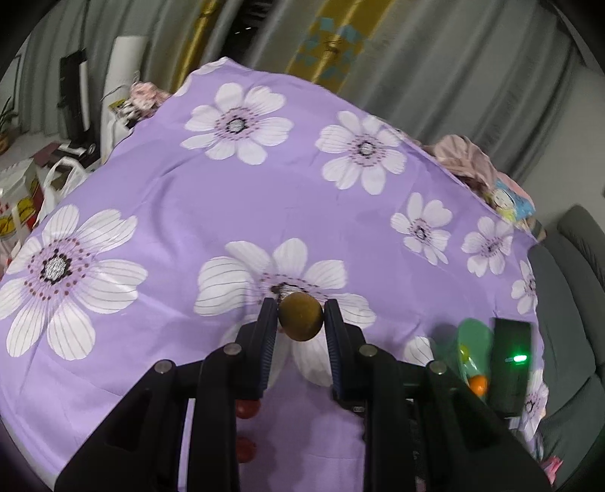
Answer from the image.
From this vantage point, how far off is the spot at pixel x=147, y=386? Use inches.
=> 2.1in.
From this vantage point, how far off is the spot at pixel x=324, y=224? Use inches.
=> 17.4in.
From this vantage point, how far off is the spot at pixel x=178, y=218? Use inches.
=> 11.7in.
